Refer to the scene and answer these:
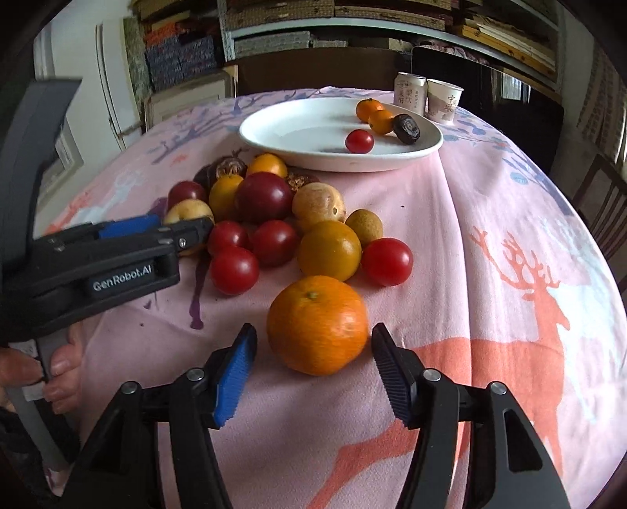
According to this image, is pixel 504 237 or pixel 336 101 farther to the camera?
pixel 336 101

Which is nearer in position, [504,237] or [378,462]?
[378,462]

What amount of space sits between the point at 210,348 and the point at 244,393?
0.112ft

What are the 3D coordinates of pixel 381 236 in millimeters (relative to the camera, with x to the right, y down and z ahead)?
(43, -20, 152)

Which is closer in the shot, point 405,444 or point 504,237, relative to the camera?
point 405,444

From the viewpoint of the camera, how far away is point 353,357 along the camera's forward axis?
100 mm

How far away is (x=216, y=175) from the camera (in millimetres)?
188

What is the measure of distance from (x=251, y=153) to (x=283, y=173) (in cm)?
10.4

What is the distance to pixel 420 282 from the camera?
14.3 centimetres

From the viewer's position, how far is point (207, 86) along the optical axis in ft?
3.002

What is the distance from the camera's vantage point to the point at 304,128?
0.305 meters

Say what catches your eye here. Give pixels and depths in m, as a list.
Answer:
- white oval plate [274,136]: 0.286 m
- loose orange mandarin [317,324]: 0.093 m

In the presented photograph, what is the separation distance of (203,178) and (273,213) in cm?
10.4

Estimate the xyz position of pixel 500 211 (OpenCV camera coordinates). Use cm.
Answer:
(18.6, -5.6, 18.5)

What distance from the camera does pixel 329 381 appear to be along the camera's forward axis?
10.9 centimetres

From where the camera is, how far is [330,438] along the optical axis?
90mm

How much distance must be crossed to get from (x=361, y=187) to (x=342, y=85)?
107.3cm

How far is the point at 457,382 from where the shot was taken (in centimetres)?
10.1
